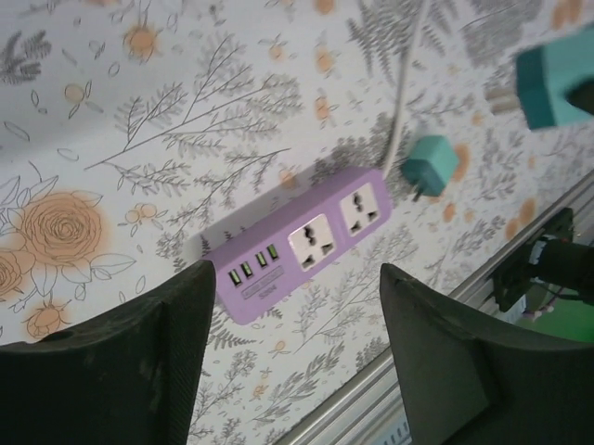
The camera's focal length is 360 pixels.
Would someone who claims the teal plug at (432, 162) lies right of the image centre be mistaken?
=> no
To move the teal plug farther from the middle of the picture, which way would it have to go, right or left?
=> right
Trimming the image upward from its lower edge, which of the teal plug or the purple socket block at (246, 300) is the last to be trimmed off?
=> the teal plug
